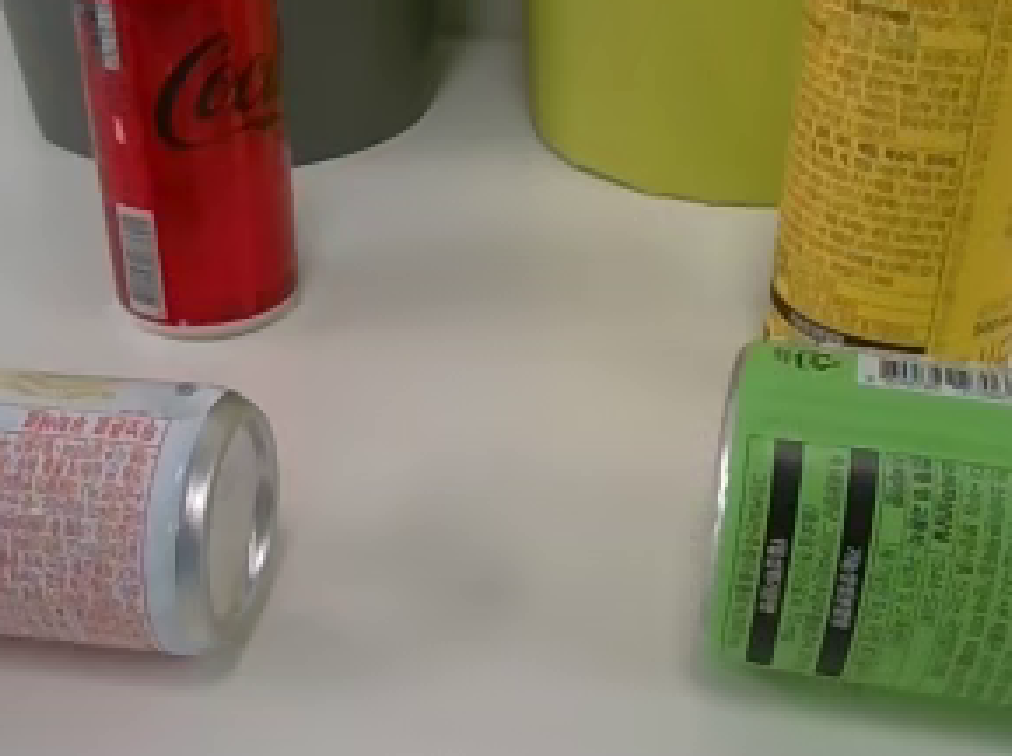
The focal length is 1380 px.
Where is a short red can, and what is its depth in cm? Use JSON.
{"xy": [180, 47], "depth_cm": 34.0}
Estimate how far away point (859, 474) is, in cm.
23.7
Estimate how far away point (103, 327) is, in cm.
39.0
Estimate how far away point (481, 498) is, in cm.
32.4
